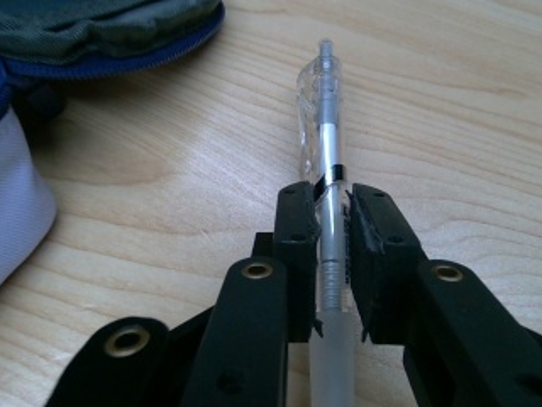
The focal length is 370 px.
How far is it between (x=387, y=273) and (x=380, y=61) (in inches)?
4.72

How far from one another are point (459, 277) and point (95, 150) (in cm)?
13.4

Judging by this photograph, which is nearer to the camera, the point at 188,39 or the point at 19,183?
the point at 19,183

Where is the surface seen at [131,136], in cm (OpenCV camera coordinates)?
(-5.4, -2.6, 14.8)

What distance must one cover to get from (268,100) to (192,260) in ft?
0.24

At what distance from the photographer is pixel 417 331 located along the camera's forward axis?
2.74 inches

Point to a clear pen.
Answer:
(326,153)

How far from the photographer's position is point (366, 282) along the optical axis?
0.08 m

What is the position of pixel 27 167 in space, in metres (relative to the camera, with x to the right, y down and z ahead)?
(-0.074, -0.011, 0.119)

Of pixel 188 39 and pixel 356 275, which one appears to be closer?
pixel 356 275

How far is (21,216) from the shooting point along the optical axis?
117 mm

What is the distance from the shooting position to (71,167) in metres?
0.14

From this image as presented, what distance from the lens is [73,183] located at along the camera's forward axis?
0.14m

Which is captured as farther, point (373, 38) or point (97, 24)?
point (373, 38)

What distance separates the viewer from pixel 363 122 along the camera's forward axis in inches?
5.79

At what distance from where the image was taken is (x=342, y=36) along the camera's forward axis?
16.8 centimetres

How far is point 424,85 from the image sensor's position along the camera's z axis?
0.15 metres

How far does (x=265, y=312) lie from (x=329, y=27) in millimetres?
151
